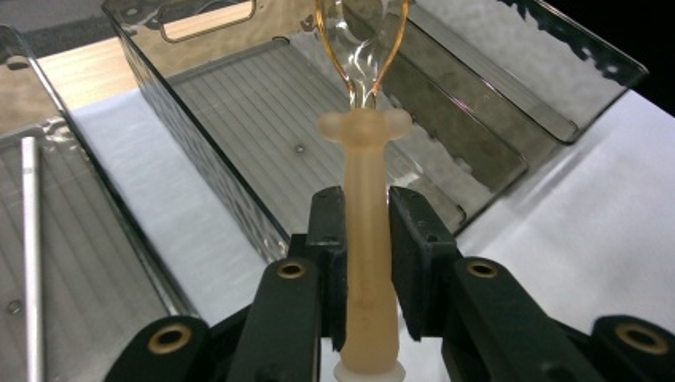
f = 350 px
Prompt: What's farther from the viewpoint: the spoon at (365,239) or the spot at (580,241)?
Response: That would be the spot at (580,241).

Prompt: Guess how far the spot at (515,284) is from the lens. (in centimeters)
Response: Maybe 6.5 cm.

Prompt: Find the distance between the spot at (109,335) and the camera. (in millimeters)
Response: It's roughly 194 mm from the lens.

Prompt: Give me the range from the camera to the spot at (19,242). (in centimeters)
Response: Roughly 21.2 cm.

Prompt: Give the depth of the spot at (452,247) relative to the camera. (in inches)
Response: It's 2.9 in away.

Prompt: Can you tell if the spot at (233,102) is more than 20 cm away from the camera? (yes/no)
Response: yes

